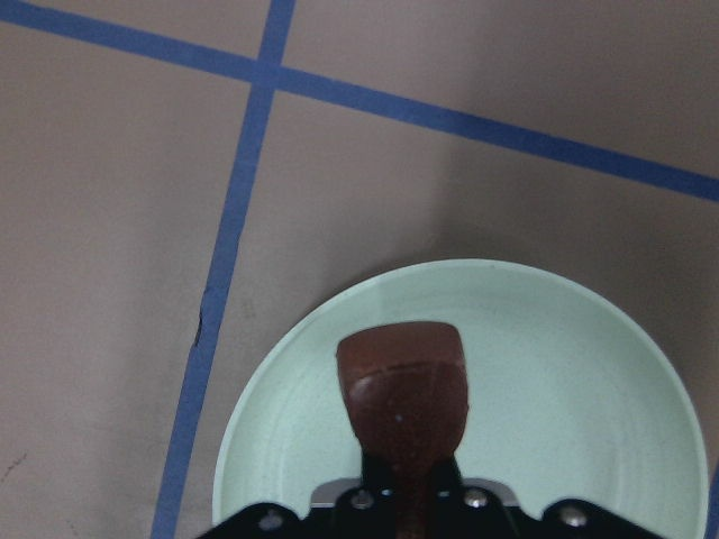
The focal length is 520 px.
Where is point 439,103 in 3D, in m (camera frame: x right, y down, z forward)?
(0.032, -0.069, 0.218)

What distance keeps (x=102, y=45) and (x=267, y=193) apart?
90 mm

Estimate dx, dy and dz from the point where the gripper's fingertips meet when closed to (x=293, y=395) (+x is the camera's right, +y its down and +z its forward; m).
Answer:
(-0.041, -0.005, 0.056)

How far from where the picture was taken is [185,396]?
224 mm

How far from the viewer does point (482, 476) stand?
22.7cm

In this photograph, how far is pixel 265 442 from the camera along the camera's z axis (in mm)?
216

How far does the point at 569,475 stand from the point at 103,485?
0.670ft

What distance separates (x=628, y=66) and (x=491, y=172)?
7.3 centimetres

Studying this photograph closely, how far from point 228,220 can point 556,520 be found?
0.543ft

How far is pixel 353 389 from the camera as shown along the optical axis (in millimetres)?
130

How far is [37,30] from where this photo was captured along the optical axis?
0.693ft

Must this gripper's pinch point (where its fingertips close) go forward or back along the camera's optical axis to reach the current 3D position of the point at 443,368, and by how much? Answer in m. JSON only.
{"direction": "back", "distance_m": 0.030}

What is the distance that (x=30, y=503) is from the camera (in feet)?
0.742

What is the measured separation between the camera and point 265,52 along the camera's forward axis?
0.704ft

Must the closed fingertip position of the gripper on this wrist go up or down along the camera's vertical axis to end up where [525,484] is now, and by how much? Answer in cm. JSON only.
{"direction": "down", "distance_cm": 3.7}

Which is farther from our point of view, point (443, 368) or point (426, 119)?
point (426, 119)

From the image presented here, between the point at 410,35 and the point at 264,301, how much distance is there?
127 mm

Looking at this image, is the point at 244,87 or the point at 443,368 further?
the point at 244,87

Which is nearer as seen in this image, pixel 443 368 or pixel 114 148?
pixel 443 368

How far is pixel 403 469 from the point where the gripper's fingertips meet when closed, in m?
0.031

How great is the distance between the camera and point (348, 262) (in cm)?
22.2

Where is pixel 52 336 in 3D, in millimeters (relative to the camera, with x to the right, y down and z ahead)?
(-133, 29, 221)

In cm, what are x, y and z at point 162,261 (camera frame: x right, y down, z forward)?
(-8.6, -0.3, 22.0)

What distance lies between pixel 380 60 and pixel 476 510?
17.5 centimetres

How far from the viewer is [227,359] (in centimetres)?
22.4
